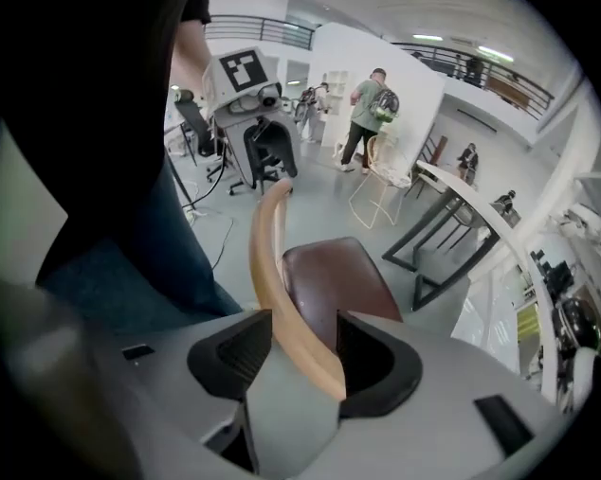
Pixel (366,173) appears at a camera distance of 2.172 m.
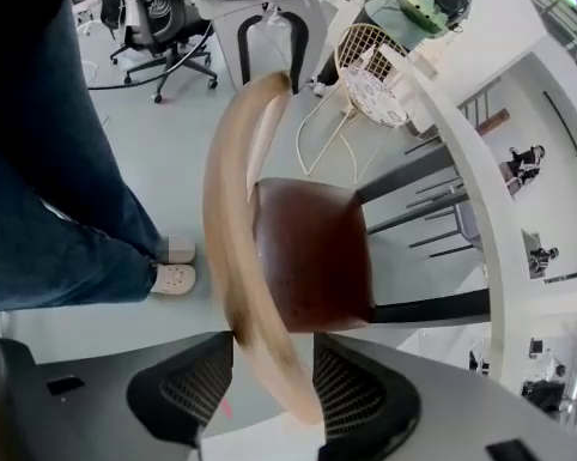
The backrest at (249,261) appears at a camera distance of 0.099 m.
